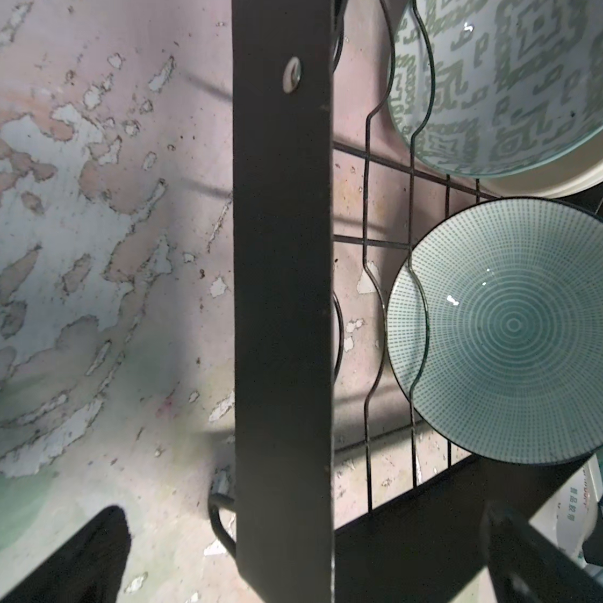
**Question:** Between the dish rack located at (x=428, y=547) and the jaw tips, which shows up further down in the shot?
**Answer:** The dish rack located at (x=428, y=547).

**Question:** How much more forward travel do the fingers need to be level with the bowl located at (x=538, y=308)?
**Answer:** 10 cm.

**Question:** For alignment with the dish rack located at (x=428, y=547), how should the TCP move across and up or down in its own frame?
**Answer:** 6 cm right / 7 cm down.

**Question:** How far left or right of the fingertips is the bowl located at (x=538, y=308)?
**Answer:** 12 cm right.

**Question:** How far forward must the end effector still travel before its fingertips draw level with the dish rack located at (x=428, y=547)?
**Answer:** 4 cm.

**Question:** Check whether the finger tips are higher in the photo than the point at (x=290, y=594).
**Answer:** Yes.

